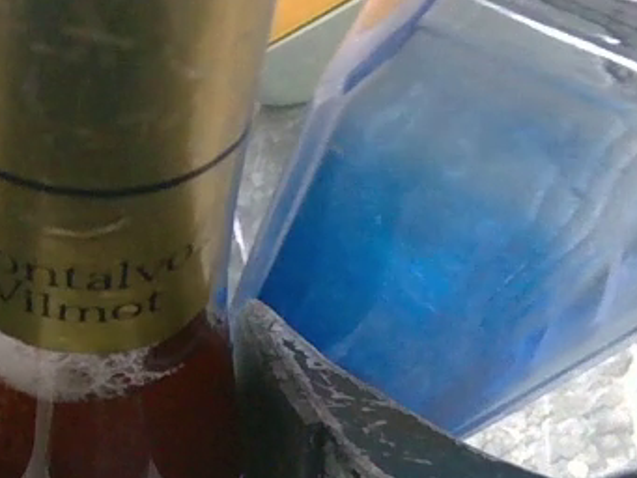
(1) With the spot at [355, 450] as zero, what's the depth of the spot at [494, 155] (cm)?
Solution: 2.9 centimeters.
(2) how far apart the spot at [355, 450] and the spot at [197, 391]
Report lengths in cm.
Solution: 3.9 centimeters.
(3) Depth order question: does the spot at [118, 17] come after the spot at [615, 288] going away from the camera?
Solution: No.
